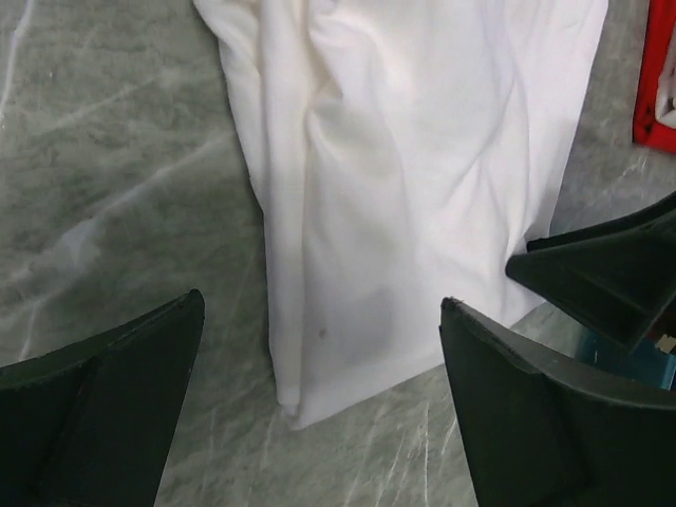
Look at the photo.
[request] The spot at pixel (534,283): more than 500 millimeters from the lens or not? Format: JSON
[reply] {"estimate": false}
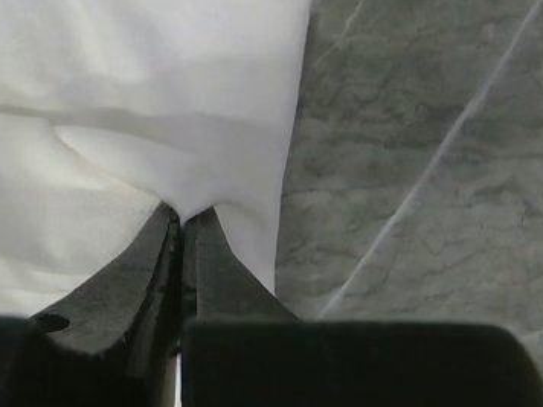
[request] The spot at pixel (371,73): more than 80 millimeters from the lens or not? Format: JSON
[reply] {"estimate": true}
